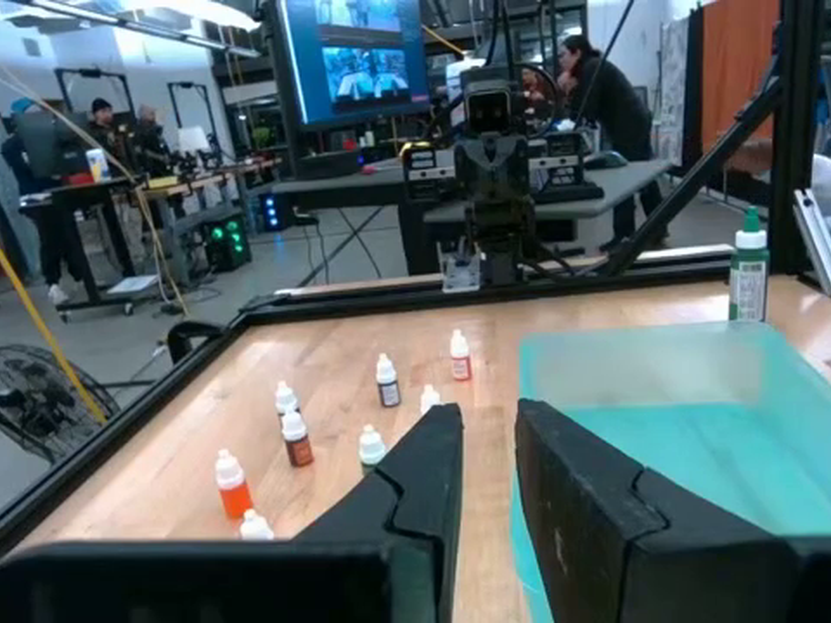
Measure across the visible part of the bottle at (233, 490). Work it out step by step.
Real size ≈ 4.8 cm
Edge pixels: (222, 450), (241, 516)
Size in pixels = √((241 - 222)² + (516 - 450)²) = 69 px
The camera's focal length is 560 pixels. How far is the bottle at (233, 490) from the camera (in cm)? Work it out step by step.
Distance = focal length · real size / size in pixels = 560 · 4.8 / 69 = 39.0 cm
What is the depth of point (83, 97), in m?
4.113
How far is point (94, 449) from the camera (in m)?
0.485
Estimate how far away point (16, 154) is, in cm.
350.2
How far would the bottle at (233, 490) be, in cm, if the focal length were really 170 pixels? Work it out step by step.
Distance = focal length · real size / size in pixels = 170 · 4.8 / 69 = 11.8 cm
